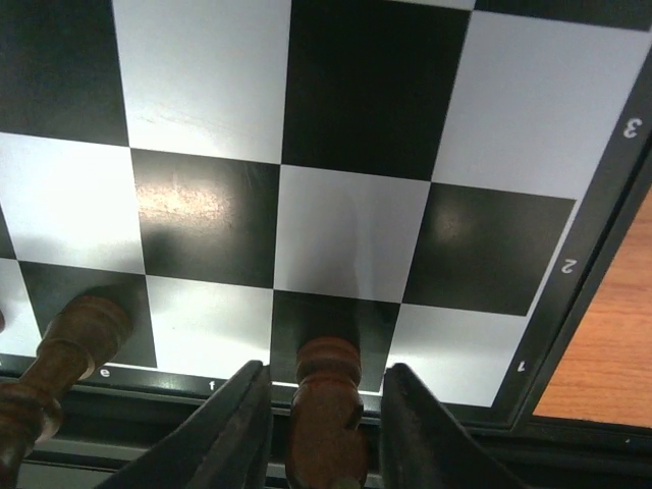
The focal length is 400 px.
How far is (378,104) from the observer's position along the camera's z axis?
0.252 ft

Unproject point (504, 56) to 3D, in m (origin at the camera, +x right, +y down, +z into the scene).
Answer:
(0.033, -0.034, 0.072)

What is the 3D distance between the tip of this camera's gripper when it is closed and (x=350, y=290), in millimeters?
23

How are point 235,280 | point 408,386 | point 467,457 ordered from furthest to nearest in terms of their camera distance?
point 235,280
point 408,386
point 467,457

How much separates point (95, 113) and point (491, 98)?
78mm

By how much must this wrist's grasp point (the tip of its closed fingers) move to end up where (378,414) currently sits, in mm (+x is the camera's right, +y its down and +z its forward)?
(14, 17, 23)

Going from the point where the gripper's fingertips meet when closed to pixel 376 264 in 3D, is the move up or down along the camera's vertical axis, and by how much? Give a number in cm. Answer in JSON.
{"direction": "up", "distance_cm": 2.9}

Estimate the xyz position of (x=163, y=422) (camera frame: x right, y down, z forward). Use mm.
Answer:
(-67, 74, 164)

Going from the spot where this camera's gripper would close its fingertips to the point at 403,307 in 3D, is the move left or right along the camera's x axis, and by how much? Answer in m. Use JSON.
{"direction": "right", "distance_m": 0.018}

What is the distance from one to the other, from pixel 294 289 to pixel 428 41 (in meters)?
0.061

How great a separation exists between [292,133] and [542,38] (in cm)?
4.9

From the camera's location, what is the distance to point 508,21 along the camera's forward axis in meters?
0.070

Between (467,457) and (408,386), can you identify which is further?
(408,386)

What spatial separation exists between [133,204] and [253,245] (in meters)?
0.028

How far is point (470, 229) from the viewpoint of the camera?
89 mm

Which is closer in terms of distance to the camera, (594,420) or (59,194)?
(59,194)

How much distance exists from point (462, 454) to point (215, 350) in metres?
0.073

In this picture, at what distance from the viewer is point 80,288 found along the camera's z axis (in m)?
0.100

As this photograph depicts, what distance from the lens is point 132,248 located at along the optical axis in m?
0.094

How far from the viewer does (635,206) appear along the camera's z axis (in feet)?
0.280

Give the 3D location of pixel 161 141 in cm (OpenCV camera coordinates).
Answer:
(-3.4, -2.1, 8.2)

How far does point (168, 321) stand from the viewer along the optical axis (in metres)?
0.104

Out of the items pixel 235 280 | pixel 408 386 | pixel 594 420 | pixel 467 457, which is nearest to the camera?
pixel 467 457

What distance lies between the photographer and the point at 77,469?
0.544 ft

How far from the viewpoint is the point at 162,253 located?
94mm

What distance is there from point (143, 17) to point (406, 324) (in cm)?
8.7
